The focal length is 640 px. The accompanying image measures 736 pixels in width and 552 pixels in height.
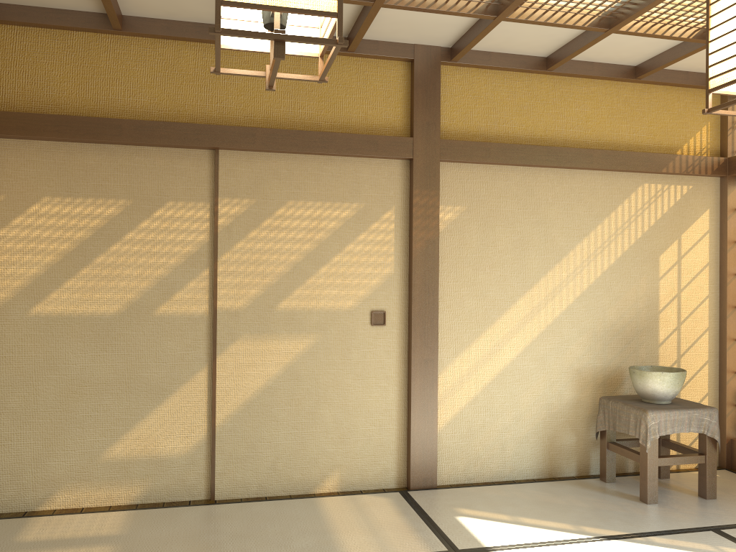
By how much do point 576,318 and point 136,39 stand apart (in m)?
3.51

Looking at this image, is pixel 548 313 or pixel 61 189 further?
pixel 548 313

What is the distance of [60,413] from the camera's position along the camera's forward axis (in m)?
3.86

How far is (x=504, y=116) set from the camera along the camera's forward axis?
4.51 m

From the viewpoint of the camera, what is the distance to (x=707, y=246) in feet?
16.1

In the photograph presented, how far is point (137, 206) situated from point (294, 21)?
2.95 meters

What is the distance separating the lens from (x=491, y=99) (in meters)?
4.49

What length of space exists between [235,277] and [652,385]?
282cm

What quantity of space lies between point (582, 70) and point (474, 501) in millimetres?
3084

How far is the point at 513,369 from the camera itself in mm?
4520

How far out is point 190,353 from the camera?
404 cm

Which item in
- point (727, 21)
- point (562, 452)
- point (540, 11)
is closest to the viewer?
point (727, 21)

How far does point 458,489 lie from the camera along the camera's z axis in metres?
4.27

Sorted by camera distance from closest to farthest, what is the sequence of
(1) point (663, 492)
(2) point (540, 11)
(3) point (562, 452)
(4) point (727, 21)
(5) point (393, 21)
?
(4) point (727, 21) < (2) point (540, 11) < (5) point (393, 21) < (1) point (663, 492) < (3) point (562, 452)

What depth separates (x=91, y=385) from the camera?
391 centimetres

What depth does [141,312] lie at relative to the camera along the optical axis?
398cm

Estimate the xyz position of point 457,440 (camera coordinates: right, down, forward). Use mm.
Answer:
(621, 1144, 4421)

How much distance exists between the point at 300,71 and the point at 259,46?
9.88 ft

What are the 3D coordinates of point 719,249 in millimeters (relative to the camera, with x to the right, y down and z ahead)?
(2714, -208, 4918)

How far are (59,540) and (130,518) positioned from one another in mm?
413

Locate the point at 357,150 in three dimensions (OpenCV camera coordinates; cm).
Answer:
(-7, -83, 420)

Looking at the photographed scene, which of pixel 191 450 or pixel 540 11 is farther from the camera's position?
pixel 191 450

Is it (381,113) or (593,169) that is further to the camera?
(593,169)
